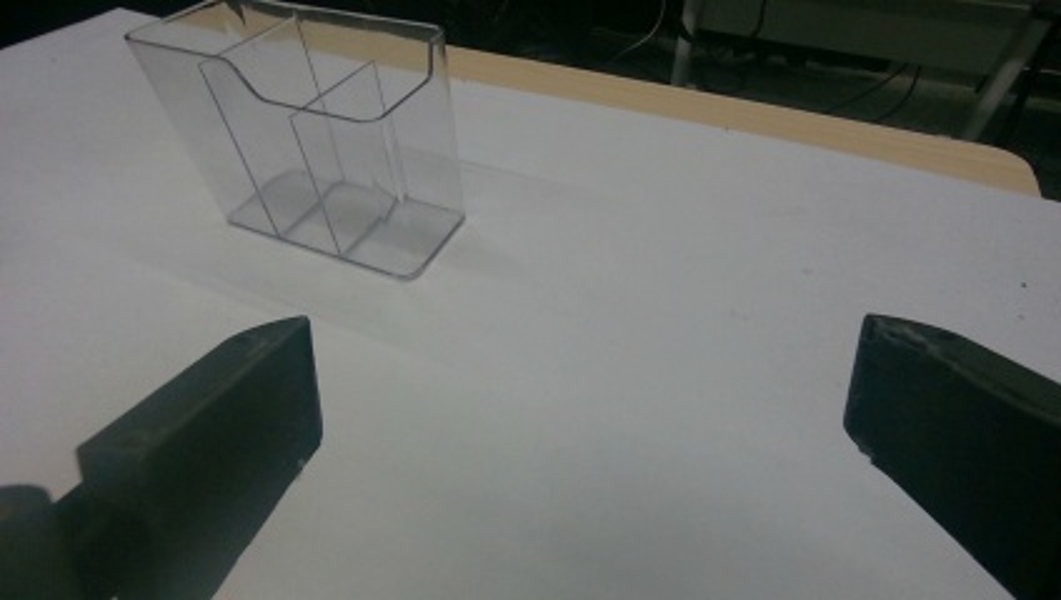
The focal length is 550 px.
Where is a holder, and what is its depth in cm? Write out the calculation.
Location: (344, 158)
Opposite edges: (167, 113), (457, 157)
Apparent size = √((457 - 167)² + (157 - 113)²) = 293 px
Actual size ≈ 13.3 cm
Distance = focal length · actual size / apparent size = 550 · 13.3 / 293 = 25.0 cm
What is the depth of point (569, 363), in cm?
23.4
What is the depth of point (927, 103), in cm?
167.6
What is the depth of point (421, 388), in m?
0.23
